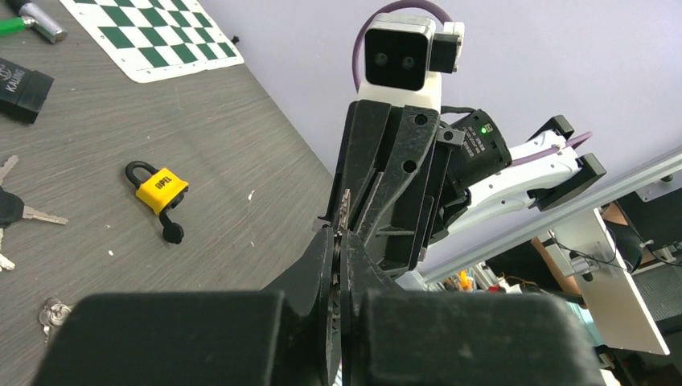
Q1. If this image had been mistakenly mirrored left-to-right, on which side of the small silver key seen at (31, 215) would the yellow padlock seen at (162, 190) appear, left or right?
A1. left

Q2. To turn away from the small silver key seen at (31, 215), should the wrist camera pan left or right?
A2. right

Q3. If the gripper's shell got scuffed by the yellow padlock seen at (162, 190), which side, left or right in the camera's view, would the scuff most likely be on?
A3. left

